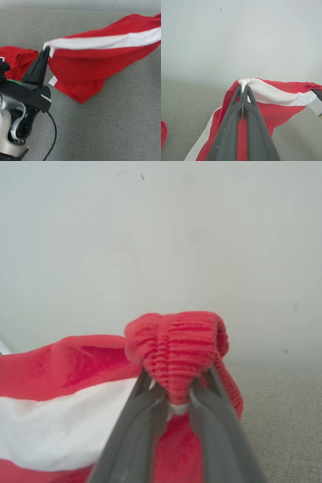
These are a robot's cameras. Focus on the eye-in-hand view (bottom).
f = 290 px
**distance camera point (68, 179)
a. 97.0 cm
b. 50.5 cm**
b. 50.5 cm

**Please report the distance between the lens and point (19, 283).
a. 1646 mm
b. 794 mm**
b. 794 mm

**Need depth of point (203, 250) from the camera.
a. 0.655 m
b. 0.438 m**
b. 0.438 m

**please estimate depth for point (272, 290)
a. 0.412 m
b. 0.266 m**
a. 0.412 m

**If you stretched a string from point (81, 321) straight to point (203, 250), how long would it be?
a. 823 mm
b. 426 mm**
b. 426 mm

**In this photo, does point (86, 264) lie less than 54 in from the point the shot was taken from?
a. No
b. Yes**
b. Yes

